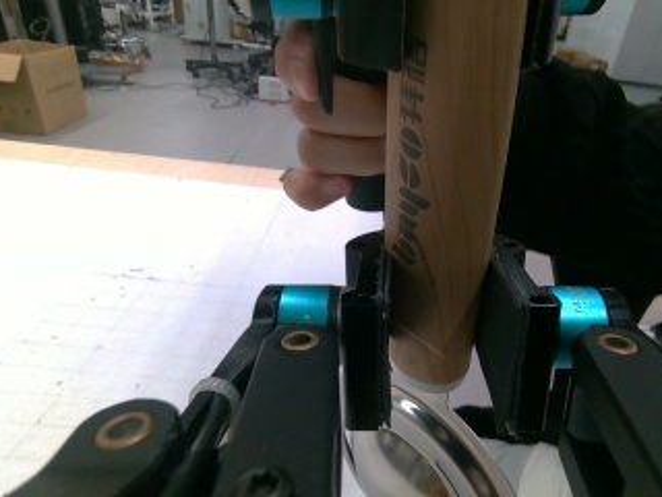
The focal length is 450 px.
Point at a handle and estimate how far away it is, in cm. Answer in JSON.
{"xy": [452, 88], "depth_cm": 7.5}
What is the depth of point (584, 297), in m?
0.081
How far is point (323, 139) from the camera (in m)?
0.180
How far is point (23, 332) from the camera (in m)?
0.300
